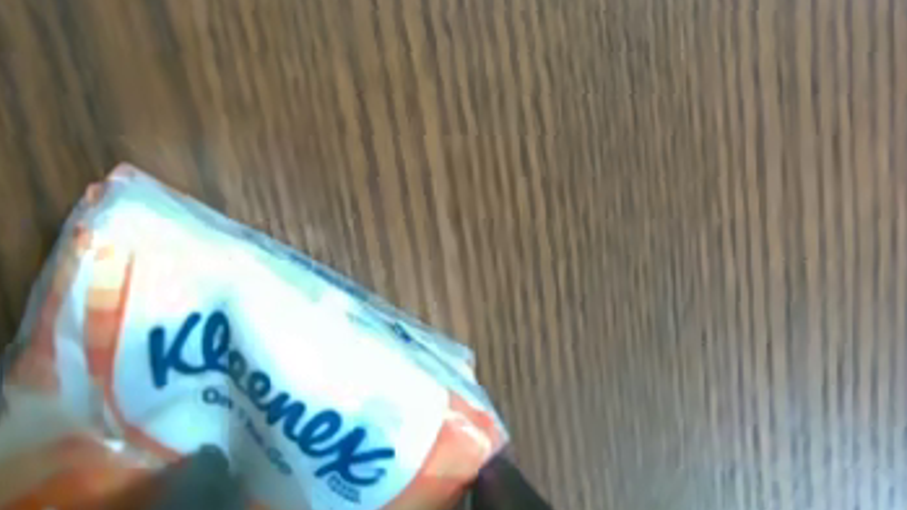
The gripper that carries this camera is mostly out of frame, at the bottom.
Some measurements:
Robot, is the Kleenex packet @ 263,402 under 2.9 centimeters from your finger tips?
yes

